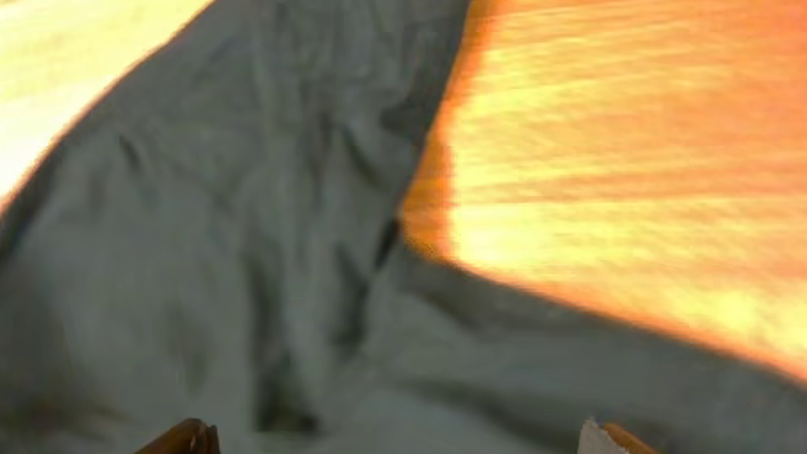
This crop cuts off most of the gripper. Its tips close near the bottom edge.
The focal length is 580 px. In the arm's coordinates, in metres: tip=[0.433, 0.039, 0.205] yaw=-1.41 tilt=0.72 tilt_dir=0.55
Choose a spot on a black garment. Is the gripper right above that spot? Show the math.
Black garment: pixel (193, 282)
Spot straight below the gripper: (533, 395)
Error right in the image ≈ -0.215 m
Error up in the image ≈ 0.068 m
Image right, in the arm's axes = (cos(yaw), sin(yaw)) = (cos(-1.41), sin(-1.41)) = (0.160, -0.987)
Image up, in the arm's axes = (-sin(yaw), cos(yaw)) = (0.987, 0.160)
Move = error right · image right + error up · image up = -0.215 · (0.160, -0.987) + 0.068 · (0.987, 0.160) = (0.033, 0.223) m
Target = tip + move = (0.433, 0.039) + (0.033, 0.223) = (0.466, 0.262) m
Distance to move = √(0.033² + 0.223²) = 0.225 m
Lined up (within 0.02 m)? 0.225 ≥ 0.02, so no
